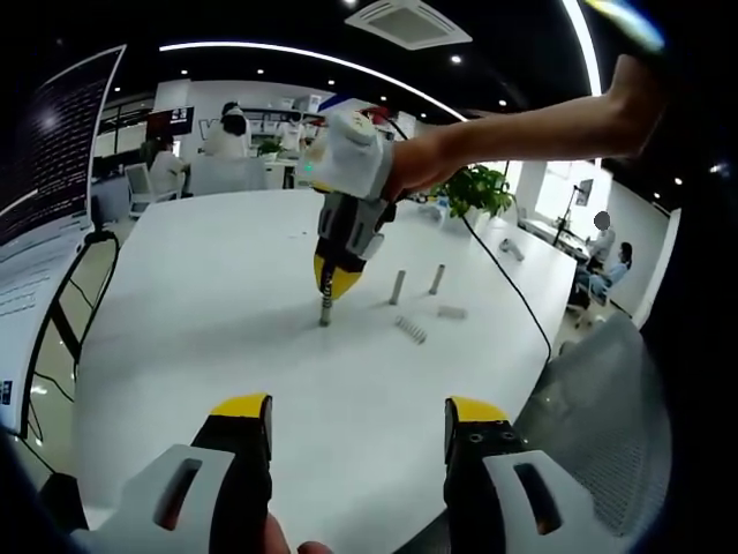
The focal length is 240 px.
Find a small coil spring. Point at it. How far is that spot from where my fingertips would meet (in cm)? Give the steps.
Where the fingertips would meet: at (369, 402), depth ≈ 11.6 cm
Small coil spring: at (413, 331), depth ≈ 34.6 cm
Forward = object depth − fingertip depth = 34.6 − 11.6 = 23.0 cm
Right of the fingertips ≈ 7.0 cm
Down from the fingertips ≈ 0.5 cm
Straight-line distance = √(forward² + right² + down²) = √(23.0² + 7.0² + 0.5²) = 24.0 cm
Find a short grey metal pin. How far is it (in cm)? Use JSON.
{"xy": [400, 274], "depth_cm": 37.5}
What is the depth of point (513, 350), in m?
0.34
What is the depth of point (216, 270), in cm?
38.7
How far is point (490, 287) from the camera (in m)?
0.54
